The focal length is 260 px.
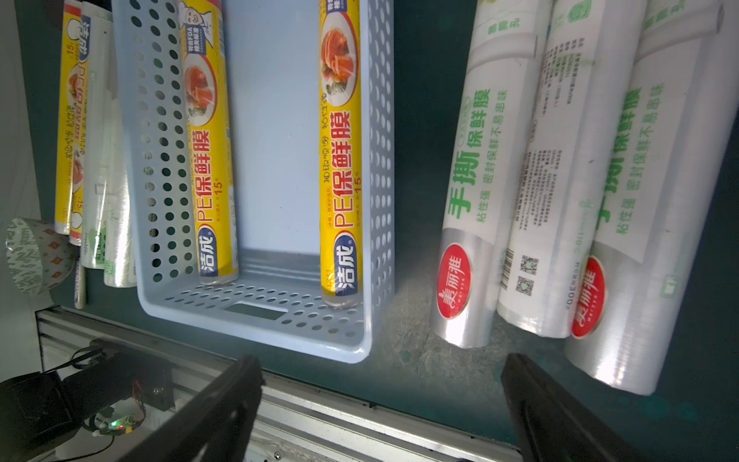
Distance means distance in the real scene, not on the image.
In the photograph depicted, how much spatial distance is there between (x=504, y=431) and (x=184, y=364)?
1.360ft

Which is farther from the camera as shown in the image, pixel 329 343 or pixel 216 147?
pixel 216 147

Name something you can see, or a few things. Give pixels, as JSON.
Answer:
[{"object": "patterned tape roll", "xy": [31, 255]}]

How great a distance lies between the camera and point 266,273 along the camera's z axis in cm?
30.1

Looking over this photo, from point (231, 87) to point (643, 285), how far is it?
1.295ft

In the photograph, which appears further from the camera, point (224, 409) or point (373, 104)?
point (373, 104)

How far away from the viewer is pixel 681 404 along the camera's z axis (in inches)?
7.22

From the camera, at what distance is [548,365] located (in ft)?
0.698

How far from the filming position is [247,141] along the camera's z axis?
0.296 metres

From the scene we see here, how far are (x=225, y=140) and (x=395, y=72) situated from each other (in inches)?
7.56

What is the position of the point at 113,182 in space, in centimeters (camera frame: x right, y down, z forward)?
(-32.3, -5.1, 31.9)

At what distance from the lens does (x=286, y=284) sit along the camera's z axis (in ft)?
0.924

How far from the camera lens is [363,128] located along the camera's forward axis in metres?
0.162

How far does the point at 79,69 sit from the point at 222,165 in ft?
0.864

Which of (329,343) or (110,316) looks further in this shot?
(110,316)

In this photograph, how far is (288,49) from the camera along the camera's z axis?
0.881 feet

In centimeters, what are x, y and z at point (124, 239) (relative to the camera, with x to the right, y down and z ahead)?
(-32.4, 1.5, 33.6)

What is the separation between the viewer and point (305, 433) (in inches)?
11.93
